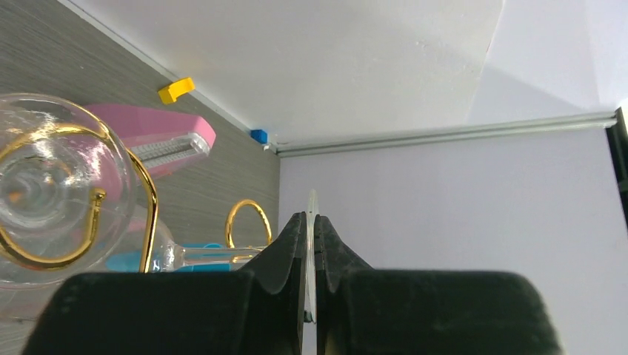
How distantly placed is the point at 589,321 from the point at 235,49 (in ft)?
3.28

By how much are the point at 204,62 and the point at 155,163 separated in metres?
0.29

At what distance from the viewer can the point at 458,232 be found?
89.0 centimetres

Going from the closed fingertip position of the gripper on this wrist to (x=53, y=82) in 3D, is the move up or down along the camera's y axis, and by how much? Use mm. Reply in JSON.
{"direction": "up", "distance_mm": 142}

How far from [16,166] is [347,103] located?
72.3 centimetres

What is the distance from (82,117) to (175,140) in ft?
0.91

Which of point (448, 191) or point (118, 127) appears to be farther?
point (448, 191)

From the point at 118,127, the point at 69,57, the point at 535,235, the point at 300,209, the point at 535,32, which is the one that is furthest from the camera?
the point at 300,209

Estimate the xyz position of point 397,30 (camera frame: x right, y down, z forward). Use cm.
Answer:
(13.7, -24.2, 52.2)

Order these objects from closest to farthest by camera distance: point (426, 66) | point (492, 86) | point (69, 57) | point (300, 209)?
point (69, 57)
point (426, 66)
point (492, 86)
point (300, 209)

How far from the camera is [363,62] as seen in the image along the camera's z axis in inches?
23.94

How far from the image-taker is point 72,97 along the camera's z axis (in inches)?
16.85

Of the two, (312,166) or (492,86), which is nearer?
(492,86)

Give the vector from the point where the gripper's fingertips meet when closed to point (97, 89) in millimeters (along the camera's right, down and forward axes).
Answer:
(-315, -149, 316)

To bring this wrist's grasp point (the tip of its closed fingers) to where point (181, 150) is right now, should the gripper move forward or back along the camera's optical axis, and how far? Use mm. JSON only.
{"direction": "forward", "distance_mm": 233}

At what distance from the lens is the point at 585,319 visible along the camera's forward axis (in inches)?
29.96

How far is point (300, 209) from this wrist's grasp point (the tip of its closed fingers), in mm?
910

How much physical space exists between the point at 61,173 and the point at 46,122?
0.053 feet

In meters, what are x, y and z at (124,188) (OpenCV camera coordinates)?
(-0.066, 0.004, 0.111)

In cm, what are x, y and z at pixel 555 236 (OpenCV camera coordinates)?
(62.3, 15.0, 81.6)

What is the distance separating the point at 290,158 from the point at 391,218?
1.289 feet

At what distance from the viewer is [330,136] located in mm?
997

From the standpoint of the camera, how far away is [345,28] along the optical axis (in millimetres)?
519

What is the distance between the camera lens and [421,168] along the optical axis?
0.96 meters

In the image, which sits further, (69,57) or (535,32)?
(535,32)

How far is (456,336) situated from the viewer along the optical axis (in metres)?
0.03

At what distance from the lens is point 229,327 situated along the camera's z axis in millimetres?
35
